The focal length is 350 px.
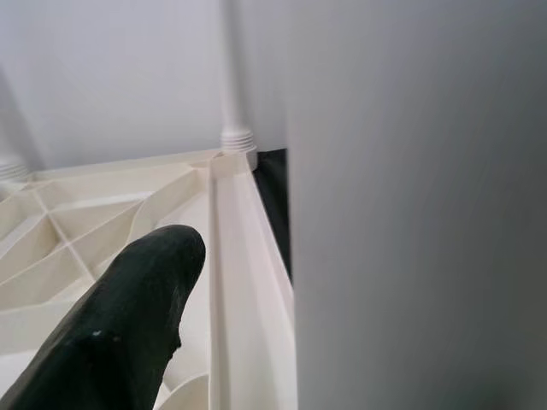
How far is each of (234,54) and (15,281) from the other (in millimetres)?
393

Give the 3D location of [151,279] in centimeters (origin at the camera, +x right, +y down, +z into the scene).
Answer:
(-2.5, 1.6, 7.0)

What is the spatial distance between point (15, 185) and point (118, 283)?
1.925ft

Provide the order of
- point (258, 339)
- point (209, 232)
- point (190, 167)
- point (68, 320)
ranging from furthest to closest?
point (190, 167), point (209, 232), point (258, 339), point (68, 320)

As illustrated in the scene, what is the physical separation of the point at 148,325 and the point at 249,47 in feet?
1.670

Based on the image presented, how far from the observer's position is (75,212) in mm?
411

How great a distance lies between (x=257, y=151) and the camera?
55.4 centimetres

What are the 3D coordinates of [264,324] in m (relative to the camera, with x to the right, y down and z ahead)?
(-0.006, 0.086, 0.238)

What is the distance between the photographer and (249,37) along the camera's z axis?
503 millimetres

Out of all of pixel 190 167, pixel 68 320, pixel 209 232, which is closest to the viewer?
pixel 68 320

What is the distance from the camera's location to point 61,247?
334 mm

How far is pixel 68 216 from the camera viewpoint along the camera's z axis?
0.406 metres

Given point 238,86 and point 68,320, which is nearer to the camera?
point 68,320

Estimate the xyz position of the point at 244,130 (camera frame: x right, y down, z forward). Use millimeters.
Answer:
(-44, -110, 545)

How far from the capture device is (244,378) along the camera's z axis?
0.651 feet

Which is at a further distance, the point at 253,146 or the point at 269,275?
the point at 253,146

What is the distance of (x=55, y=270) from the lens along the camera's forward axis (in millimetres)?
309

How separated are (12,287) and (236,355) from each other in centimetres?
20.1

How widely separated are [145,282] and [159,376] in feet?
0.060

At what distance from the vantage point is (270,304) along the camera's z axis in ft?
0.844

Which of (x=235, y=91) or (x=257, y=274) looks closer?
(x=257, y=274)

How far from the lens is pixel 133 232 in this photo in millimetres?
378

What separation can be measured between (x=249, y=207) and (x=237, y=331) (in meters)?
0.194
